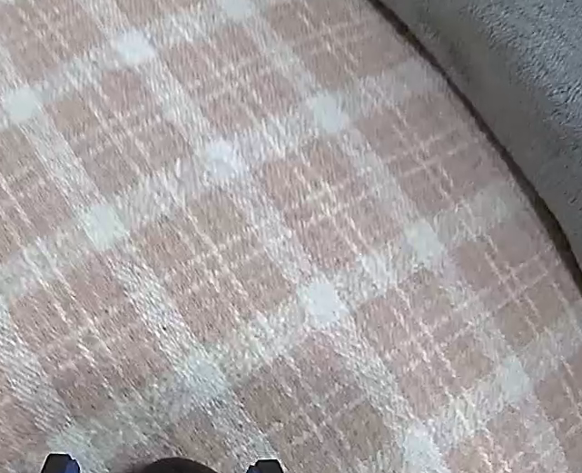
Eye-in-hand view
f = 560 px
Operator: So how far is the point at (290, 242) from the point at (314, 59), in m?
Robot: 0.063
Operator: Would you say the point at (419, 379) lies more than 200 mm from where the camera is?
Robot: No.
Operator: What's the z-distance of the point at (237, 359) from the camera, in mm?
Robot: 143
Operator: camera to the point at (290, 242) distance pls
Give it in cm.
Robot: 15.6
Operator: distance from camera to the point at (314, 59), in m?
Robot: 0.176
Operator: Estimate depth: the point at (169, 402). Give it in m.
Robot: 0.136
